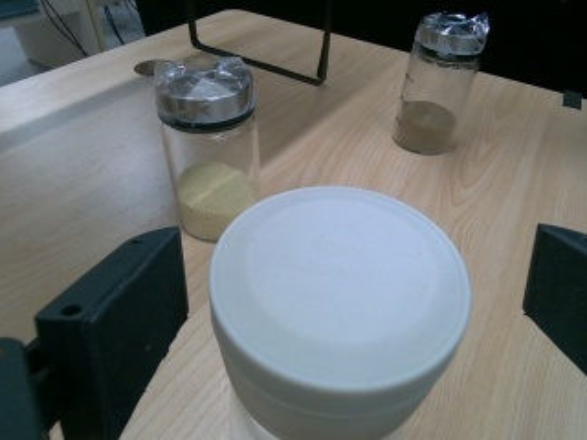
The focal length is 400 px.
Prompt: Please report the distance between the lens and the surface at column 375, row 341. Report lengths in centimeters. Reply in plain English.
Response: Along the camera's viewing axis, the surface at column 375, row 341 is 9.9 cm out.

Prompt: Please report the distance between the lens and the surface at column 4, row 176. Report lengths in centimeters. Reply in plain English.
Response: Along the camera's viewing axis, the surface at column 4, row 176 is 39.0 cm out.

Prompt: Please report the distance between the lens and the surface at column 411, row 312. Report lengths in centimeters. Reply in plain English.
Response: Along the camera's viewing axis, the surface at column 411, row 312 is 10.5 cm out.

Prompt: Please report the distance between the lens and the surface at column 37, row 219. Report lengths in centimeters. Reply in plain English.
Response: Along the camera's viewing axis, the surface at column 37, row 219 is 34.9 cm out.

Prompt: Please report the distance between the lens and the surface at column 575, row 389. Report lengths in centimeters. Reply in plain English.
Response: Along the camera's viewing axis, the surface at column 575, row 389 is 24.4 cm out.

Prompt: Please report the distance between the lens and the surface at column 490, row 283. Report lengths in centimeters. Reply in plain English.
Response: Along the camera's viewing axis, the surface at column 490, row 283 is 30.8 cm out.

